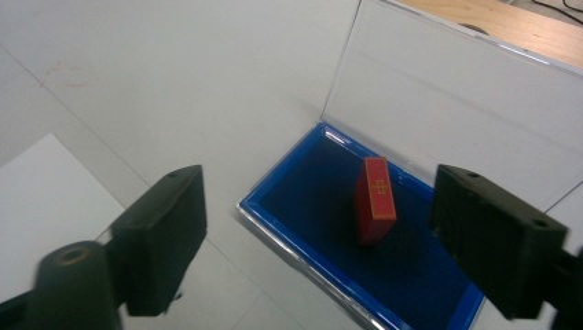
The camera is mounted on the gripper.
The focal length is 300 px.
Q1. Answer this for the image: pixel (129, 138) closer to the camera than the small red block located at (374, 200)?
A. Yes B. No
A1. B.

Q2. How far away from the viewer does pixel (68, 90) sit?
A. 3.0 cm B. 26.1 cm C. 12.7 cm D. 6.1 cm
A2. B.

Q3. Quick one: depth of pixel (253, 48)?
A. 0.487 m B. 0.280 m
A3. B.

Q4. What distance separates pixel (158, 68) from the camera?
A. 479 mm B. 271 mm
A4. B.

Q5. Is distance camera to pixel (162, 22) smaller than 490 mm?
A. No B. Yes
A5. B.

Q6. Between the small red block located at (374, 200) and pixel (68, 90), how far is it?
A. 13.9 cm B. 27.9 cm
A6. B.

